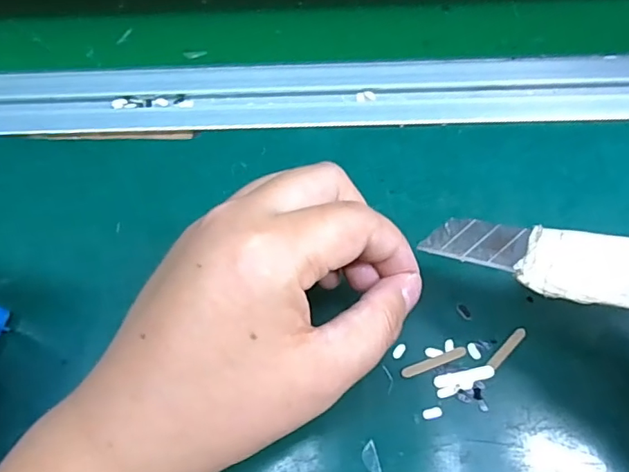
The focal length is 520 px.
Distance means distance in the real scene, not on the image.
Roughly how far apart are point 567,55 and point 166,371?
27.5 centimetres

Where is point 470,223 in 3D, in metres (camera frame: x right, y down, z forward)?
(0.061, -0.005, 0.204)

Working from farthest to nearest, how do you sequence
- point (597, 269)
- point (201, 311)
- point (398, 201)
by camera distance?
1. point (398, 201)
2. point (597, 269)
3. point (201, 311)

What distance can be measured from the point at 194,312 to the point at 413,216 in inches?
5.67

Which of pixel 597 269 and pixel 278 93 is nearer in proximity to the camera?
pixel 597 269

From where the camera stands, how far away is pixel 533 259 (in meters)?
0.184

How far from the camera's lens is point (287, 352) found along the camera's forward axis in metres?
0.158

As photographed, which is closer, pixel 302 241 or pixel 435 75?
pixel 302 241

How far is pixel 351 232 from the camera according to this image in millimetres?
169

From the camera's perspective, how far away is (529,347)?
0.235 m

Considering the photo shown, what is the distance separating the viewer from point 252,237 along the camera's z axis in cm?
15.2

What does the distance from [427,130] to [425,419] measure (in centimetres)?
14.7

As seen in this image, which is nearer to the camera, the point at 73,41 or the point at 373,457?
the point at 373,457

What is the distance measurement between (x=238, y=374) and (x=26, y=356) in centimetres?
15.0

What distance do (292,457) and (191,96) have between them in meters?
0.203

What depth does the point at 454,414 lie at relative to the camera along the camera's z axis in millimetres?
225

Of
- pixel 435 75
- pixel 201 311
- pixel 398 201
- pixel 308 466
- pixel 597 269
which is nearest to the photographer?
pixel 201 311

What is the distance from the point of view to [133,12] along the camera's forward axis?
330mm

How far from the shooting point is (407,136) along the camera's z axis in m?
0.281

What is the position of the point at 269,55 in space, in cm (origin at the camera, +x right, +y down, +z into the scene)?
(-2.7, -10.7, 31.1)

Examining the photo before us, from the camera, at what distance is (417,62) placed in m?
0.301

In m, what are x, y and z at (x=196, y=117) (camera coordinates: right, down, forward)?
(-0.067, -0.067, 0.295)

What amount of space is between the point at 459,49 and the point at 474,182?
0.087 metres
